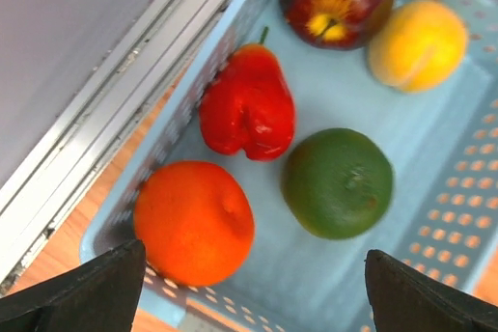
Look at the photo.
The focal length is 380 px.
width check, the yellow fruit at (x=418, y=43) vs 0.04 metres: is it wider
Write 1 for yes and 0 for no.

1

width check, the red pepper vs 0.1 metres: is it wider
Write 1 for yes and 0 for no.

0

width check, the green fruit at (x=338, y=181) vs 0.03 metres: is it wider
Write 1 for yes and 0 for no.

1

Camera-to-red pepper range?

0.224 metres.

Estimate depth: the dark red apple.

0.230 metres.

